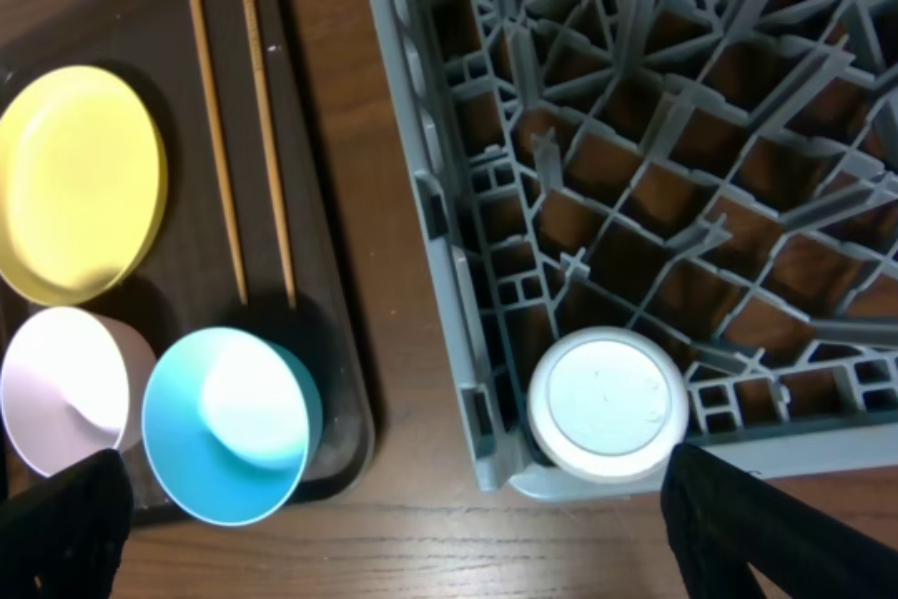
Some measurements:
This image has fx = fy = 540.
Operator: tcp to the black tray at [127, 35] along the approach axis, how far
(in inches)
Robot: 15.4 in
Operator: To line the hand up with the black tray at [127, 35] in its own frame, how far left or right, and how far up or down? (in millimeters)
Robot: Left by 205 mm and up by 83 mm
